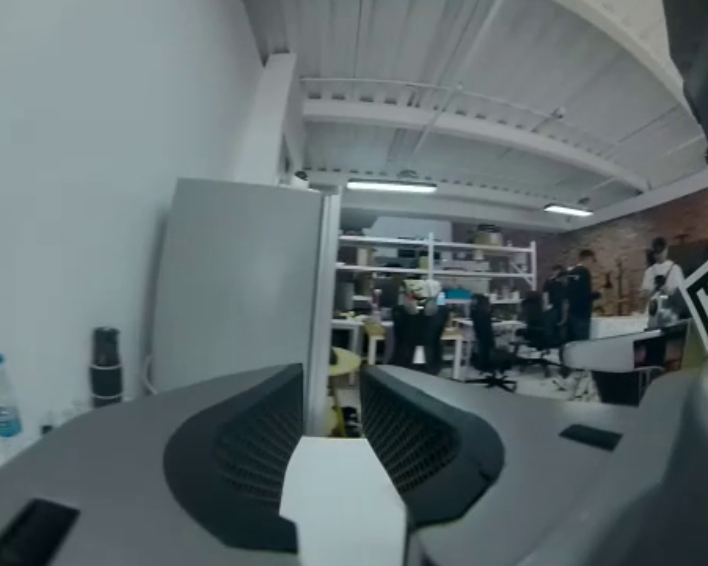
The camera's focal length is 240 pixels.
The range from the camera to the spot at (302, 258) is 70.2 cm.
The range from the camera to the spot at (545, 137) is 209.6 cm.
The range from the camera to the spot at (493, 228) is 362.7 cm.
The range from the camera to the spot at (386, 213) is 383.7 cm.
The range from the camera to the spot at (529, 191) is 362.2 cm.
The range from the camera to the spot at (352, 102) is 191.1 cm.
